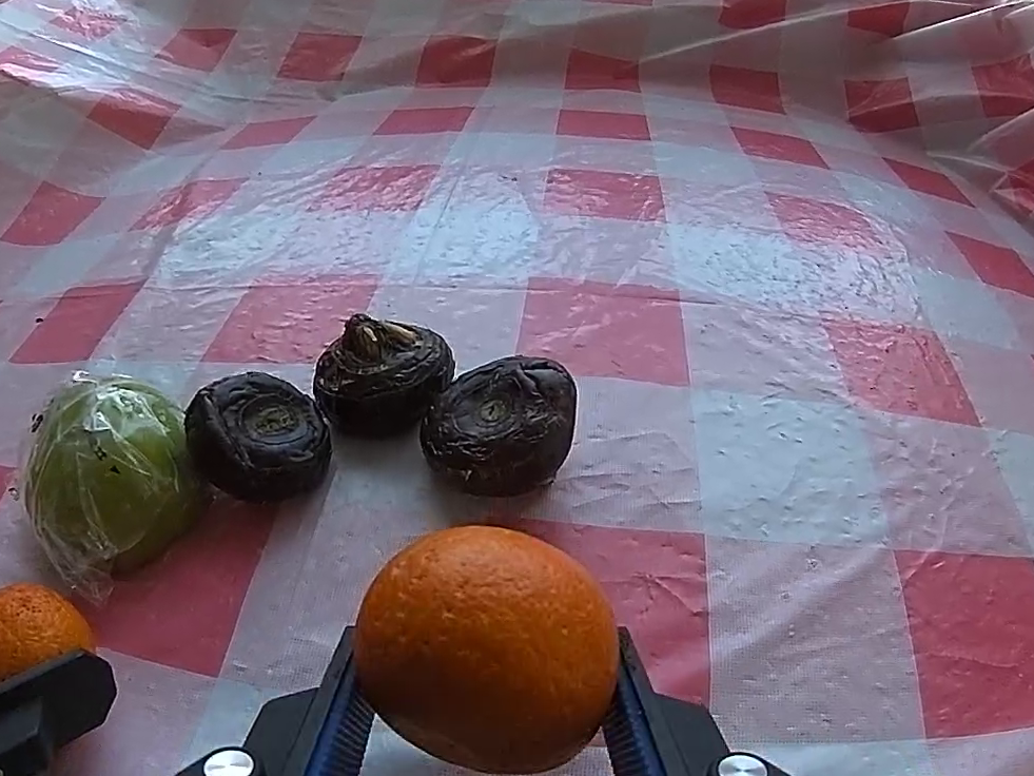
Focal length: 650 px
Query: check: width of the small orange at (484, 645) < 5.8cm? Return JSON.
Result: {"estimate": true}
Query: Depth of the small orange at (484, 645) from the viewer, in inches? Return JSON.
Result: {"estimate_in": 3.5}
